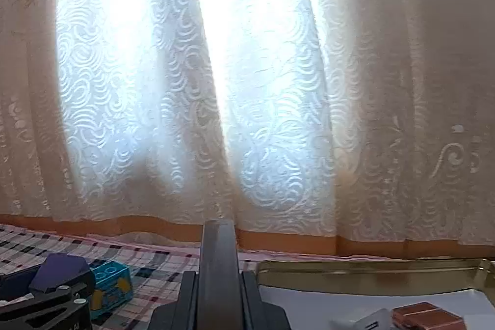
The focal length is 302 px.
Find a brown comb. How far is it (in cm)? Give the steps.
Position in the image: (218, 306)
Opposite edges: (196, 311), (243, 311)
Size in pixels = 243 - 196 = 47 px
True size: about 1.5 cm
Depth = focal length * true size / size in pixels = 302 * 1.5 / 47 = 9.6 cm
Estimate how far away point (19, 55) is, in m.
0.437
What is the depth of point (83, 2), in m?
0.377
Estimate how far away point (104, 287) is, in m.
0.297
